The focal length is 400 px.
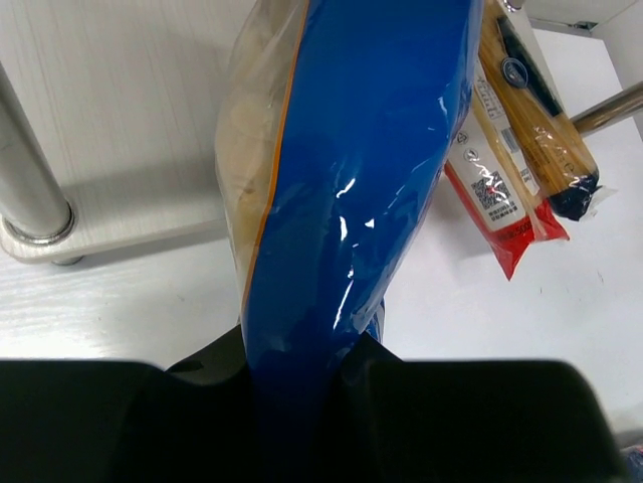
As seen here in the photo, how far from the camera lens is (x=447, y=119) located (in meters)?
0.078

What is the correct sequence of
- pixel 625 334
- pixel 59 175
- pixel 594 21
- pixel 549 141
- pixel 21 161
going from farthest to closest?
pixel 594 21, pixel 625 334, pixel 549 141, pixel 59 175, pixel 21 161

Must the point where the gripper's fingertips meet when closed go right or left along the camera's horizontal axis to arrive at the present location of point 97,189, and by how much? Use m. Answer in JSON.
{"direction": "left", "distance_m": 0.116}

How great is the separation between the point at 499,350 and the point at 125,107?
383 mm

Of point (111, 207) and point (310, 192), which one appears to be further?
point (111, 207)

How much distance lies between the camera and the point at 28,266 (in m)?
0.244

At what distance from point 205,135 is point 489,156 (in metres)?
0.212

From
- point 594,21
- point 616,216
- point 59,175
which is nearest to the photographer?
point 59,175

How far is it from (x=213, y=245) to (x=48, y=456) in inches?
10.75

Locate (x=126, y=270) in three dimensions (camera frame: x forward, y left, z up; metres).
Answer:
(0.266, 0.133, -0.017)

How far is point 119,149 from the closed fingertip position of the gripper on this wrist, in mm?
150

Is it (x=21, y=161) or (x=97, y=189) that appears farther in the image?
(x=97, y=189)

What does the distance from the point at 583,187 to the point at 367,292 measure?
355 mm

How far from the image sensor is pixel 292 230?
0.245 ft

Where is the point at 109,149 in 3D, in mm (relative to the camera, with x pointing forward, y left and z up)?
(222, 120, 54)

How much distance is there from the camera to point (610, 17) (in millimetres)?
662

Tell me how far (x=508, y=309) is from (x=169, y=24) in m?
0.395

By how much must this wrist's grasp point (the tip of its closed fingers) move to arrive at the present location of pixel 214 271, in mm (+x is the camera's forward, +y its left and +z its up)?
(142, 73, -2)

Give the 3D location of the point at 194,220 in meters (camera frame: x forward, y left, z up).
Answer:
(0.233, 0.075, 0.014)

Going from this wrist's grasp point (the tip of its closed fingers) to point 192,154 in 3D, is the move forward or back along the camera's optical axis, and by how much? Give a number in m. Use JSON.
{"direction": "forward", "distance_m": 0.091}

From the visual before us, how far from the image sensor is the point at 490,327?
394 millimetres

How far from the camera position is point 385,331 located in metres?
0.340

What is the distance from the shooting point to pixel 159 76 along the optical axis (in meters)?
0.245

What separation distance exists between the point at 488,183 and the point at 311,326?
0.273m

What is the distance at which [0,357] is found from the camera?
0.746ft

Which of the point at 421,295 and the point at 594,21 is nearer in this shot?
the point at 421,295

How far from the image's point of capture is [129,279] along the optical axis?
0.872 ft
